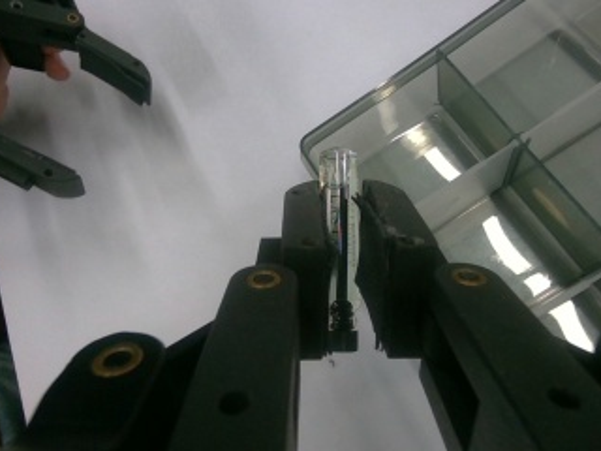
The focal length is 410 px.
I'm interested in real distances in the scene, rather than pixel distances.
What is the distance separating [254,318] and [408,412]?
0.12 m

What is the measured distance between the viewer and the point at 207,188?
0.22 metres

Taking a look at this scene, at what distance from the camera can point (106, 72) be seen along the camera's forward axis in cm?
21.3

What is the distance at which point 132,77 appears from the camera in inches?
8.18

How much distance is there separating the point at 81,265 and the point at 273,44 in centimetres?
17.0

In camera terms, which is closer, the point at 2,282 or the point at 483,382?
the point at 483,382

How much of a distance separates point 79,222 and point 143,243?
0.172 feet

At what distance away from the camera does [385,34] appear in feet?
0.69

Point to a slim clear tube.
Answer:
(339, 202)

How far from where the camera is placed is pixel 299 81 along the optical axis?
0.22 m

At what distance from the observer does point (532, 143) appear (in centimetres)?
14.2

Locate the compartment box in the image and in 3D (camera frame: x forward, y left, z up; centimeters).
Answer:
(571,121), at (14.3, -9.8, 3.7)

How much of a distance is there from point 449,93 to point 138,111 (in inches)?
7.37

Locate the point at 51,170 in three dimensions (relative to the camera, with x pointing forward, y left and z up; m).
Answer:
(0.181, 0.109, 0.024)

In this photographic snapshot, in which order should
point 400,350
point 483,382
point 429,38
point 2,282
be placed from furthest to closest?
point 2,282, point 429,38, point 400,350, point 483,382

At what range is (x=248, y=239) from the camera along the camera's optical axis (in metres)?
0.21

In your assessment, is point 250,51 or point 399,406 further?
point 250,51

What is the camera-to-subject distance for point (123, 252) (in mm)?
232

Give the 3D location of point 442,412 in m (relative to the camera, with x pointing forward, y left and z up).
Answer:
(0.070, -0.025, -0.032)
